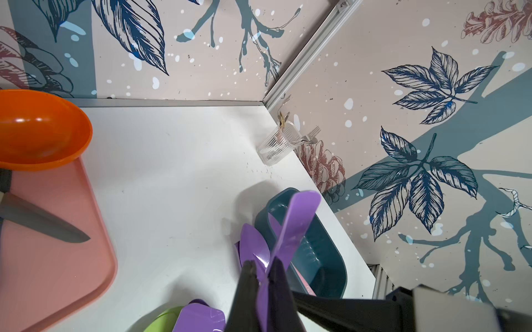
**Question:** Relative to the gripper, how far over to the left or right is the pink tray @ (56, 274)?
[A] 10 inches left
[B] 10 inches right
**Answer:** A

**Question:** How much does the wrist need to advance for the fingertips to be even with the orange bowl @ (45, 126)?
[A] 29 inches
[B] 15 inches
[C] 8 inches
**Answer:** C

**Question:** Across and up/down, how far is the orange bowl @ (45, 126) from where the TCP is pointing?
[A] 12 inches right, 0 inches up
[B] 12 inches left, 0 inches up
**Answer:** B

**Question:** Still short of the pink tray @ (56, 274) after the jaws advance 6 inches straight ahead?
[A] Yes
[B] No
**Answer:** B

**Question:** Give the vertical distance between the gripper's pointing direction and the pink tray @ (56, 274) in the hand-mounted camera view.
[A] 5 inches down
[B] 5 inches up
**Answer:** A

